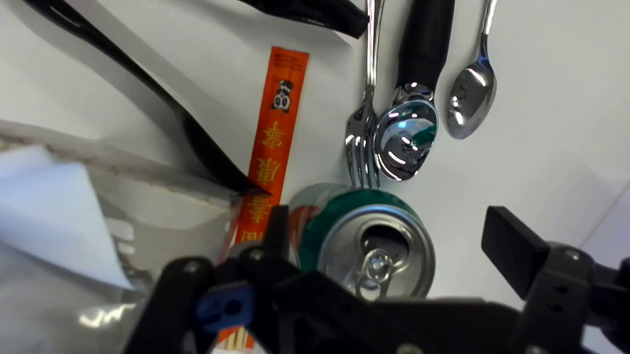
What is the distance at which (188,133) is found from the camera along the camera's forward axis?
0.24m

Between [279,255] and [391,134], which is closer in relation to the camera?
[279,255]

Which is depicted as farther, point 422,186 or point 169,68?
point 422,186

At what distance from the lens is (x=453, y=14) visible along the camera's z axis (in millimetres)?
282

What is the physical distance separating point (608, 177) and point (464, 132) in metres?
0.15

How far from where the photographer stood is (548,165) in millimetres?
320

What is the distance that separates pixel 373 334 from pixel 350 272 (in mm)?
86

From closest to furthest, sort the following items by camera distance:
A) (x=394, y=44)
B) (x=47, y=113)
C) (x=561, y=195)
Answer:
(x=47, y=113), (x=394, y=44), (x=561, y=195)

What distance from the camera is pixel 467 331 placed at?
0.09m

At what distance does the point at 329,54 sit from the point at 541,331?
247 millimetres

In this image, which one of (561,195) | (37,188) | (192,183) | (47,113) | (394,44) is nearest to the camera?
(37,188)

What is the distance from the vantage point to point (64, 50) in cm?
24.9

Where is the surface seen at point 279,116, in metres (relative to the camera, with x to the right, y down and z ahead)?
(-0.029, -0.047, 0.277)

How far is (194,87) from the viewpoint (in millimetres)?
267

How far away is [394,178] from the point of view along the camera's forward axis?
0.27 m

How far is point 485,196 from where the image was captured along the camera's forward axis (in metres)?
0.31

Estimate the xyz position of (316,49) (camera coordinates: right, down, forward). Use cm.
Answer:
(-0.1, -10.0, 28.0)

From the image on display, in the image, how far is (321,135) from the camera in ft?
0.93

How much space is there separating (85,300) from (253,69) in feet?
0.63

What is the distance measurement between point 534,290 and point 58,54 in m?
0.30

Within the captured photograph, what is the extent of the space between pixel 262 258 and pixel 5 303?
0.294 ft

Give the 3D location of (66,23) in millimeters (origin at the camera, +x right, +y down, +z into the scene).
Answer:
(-167, -103, 240)
